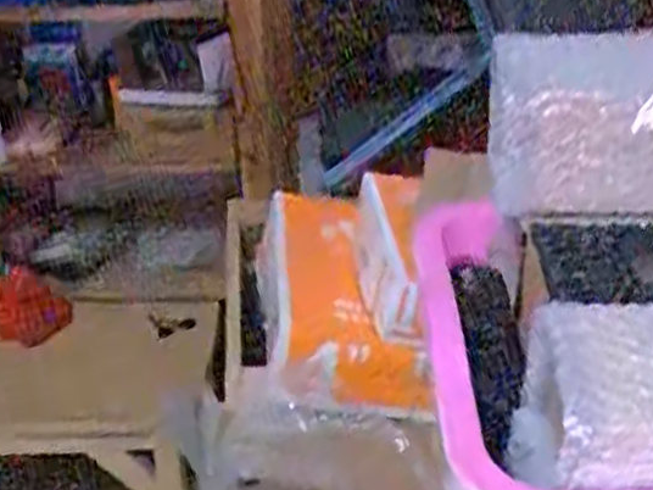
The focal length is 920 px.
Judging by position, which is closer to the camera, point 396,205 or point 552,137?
point 552,137

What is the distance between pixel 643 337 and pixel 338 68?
31.2 centimetres

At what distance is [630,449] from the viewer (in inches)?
15.76

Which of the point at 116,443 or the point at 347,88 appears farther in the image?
the point at 116,443

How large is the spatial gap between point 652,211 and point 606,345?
14.9cm

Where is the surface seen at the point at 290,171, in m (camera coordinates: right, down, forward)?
(-0.030, -0.061, 0.771)

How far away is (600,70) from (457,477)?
25.2cm

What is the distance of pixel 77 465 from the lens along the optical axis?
67.94 inches

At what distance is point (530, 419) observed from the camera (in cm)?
49.7

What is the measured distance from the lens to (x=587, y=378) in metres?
0.415

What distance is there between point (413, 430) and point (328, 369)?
0.268 ft

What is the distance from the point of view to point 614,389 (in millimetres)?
408

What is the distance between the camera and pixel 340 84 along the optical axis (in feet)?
2.249

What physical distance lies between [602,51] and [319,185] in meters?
0.340

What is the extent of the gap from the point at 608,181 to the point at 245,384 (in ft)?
1.128

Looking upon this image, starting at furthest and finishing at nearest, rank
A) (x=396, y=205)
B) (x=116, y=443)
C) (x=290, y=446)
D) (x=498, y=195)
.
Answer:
(x=116, y=443) > (x=396, y=205) > (x=290, y=446) > (x=498, y=195)

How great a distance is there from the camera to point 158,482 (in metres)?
1.708

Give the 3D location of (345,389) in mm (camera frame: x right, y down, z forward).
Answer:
(14, 110, 700)

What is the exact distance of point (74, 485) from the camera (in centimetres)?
173.4

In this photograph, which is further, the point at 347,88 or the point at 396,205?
the point at 396,205

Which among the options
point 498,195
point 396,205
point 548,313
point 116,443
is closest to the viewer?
point 548,313

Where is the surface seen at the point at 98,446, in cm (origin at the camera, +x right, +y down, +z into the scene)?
(-40.1, 35.5, 165.6)

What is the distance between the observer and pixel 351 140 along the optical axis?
79.8 cm
